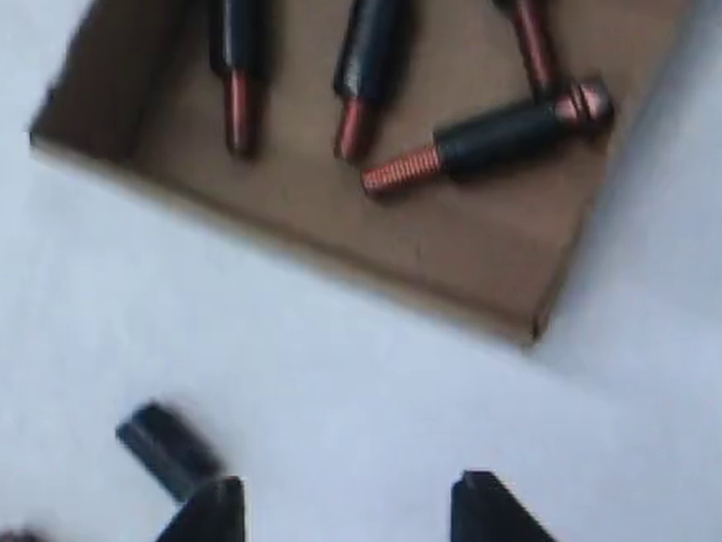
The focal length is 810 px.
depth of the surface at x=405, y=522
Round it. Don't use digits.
Twenty-seven centimetres
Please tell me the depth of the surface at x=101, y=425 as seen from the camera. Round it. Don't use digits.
Twenty-nine centimetres
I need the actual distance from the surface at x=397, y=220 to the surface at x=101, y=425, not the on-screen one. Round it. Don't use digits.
Thirteen centimetres
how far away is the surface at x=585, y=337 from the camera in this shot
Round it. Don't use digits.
Twenty-six centimetres
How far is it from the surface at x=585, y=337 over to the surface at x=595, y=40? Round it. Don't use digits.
Nine centimetres
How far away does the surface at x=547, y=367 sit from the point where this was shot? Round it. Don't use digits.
Twenty-six centimetres
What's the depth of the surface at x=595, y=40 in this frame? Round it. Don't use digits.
Twenty-six centimetres
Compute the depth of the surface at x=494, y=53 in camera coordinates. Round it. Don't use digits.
Twenty-six centimetres
